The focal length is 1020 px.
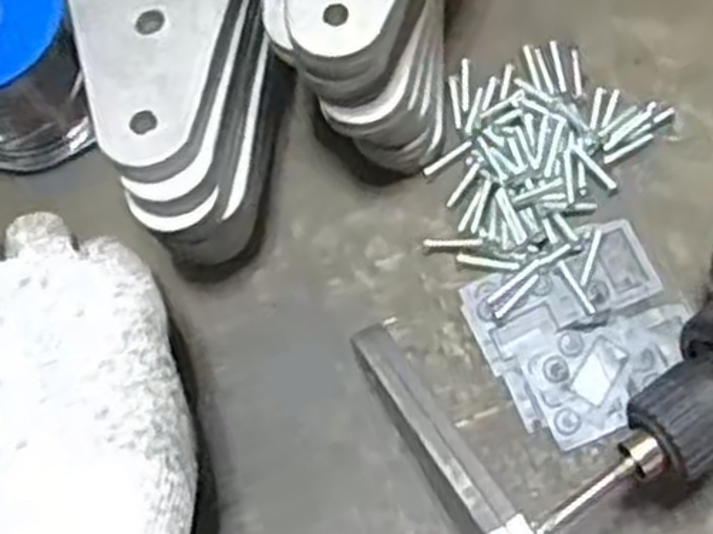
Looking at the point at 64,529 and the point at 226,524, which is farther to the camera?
the point at 226,524

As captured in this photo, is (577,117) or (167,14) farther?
(577,117)

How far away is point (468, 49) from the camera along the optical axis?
401 millimetres

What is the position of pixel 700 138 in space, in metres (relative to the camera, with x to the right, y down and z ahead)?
(0.131, -0.049, 0.376)

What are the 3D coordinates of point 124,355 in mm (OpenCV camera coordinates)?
(-62, 23, 288)

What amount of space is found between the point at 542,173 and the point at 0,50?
7.61 inches

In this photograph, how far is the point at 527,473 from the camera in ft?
1.133

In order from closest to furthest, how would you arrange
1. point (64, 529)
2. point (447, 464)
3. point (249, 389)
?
point (64, 529) → point (447, 464) → point (249, 389)

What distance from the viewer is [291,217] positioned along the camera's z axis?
388 mm

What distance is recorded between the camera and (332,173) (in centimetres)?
39.1

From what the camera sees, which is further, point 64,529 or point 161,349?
point 161,349

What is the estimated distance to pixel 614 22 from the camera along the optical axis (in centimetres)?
39.8

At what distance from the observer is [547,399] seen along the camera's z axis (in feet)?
1.145

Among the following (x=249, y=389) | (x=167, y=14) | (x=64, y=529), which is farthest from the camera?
(x=249, y=389)

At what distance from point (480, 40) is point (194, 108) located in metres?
0.136

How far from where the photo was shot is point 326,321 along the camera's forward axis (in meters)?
0.372

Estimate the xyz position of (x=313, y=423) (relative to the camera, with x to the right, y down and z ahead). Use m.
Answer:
(-0.014, 0.053, 0.359)

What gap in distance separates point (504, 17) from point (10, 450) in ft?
0.811

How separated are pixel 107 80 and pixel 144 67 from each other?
1.2 centimetres

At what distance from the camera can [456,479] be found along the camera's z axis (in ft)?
0.952

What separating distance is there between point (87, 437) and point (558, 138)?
0.199m

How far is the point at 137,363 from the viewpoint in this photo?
28.9cm

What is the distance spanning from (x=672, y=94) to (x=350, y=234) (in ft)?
0.441
